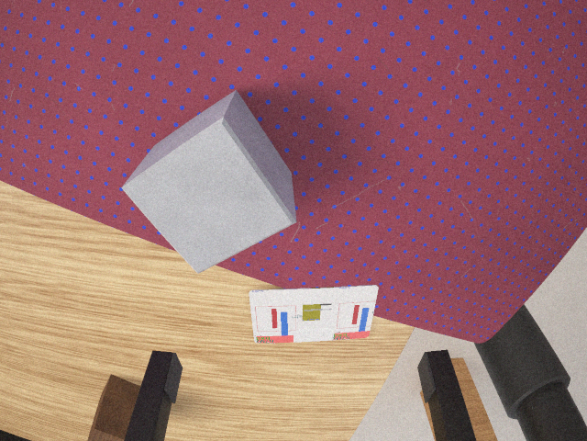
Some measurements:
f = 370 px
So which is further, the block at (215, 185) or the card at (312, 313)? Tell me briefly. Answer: It would be the card.
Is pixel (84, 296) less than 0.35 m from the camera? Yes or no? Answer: Yes
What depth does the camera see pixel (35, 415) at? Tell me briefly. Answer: About 0.346 m.
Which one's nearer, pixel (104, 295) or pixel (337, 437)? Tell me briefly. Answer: It's pixel (104, 295).
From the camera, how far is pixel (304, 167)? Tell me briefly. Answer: It's about 0.193 m away.
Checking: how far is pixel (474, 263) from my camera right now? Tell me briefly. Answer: 0.236 m.
